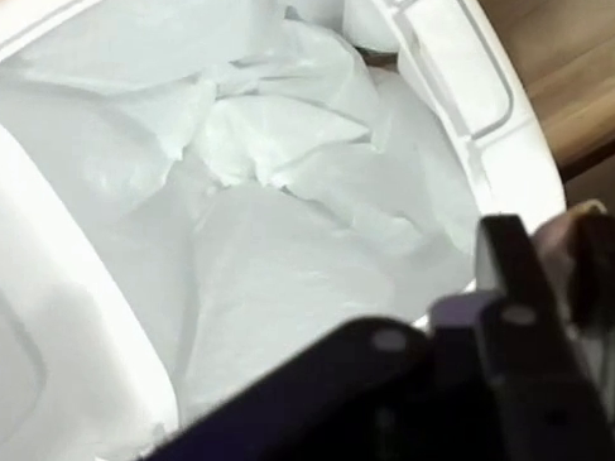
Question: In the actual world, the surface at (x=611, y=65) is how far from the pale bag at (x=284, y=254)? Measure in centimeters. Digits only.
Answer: 56.0

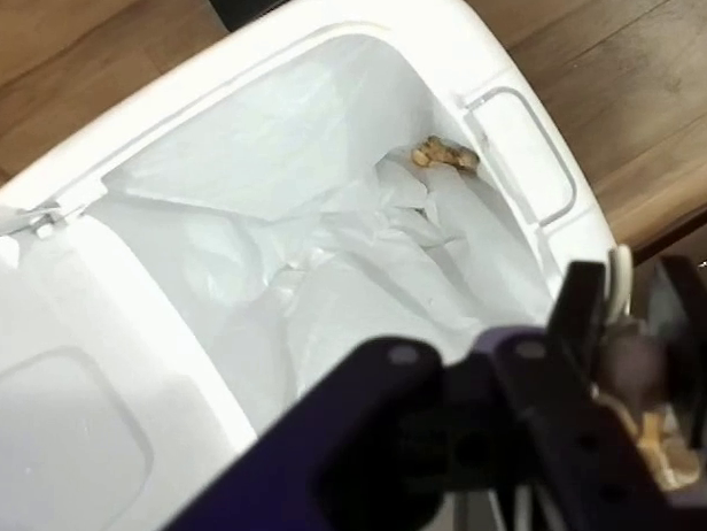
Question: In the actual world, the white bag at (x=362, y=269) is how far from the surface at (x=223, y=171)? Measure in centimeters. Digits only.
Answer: 23.1

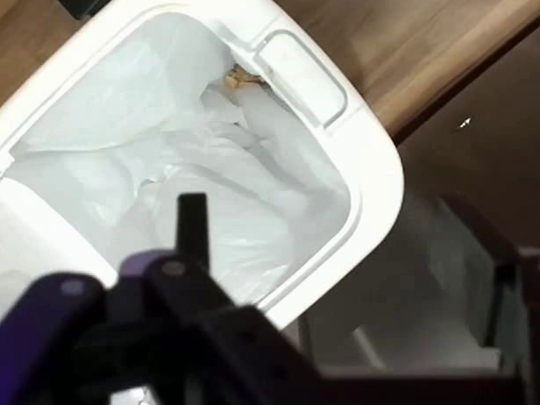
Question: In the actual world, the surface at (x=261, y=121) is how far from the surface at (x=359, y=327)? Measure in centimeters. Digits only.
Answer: 32.6

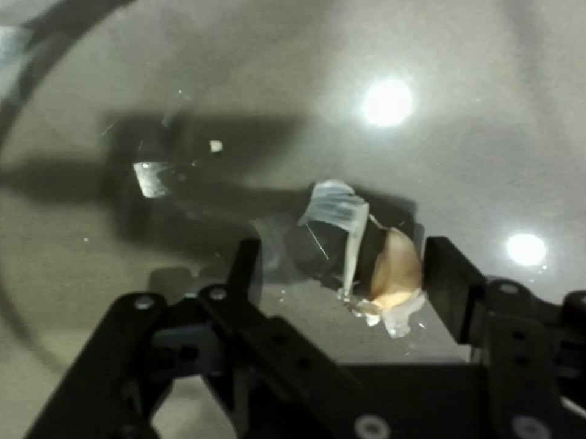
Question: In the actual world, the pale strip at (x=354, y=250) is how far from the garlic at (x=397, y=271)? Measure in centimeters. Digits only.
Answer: 1.7

